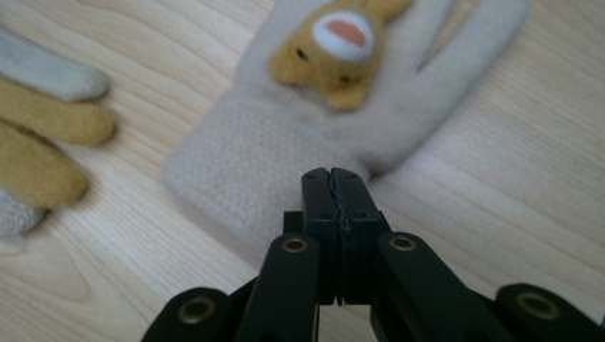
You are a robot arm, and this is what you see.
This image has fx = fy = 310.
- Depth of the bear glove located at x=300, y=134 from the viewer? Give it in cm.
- About 13.0 cm.
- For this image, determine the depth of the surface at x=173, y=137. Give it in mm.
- About 144 mm.
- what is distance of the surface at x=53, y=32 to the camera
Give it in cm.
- About 15.6 cm.
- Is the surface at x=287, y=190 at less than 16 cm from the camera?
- Yes.
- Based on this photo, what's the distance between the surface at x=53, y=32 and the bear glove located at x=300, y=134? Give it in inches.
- About 5.5 in.
